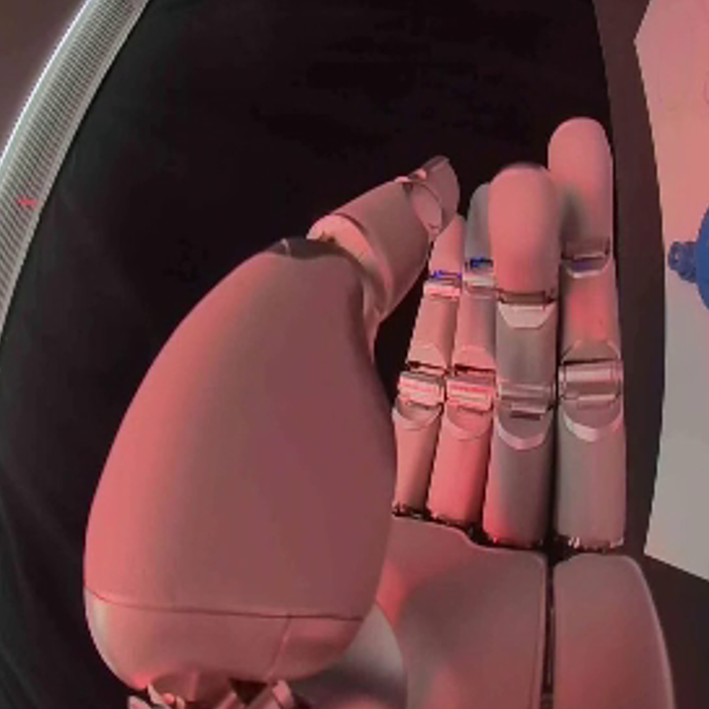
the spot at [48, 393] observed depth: 33.5 in
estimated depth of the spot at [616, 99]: 13.1 in
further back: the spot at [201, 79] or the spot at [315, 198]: the spot at [201, 79]
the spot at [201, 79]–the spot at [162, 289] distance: 19.9 in
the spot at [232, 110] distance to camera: 30.7 in
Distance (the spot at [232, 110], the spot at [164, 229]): 11.8 in
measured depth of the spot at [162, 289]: 30.5 in
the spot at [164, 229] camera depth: 31.2 in
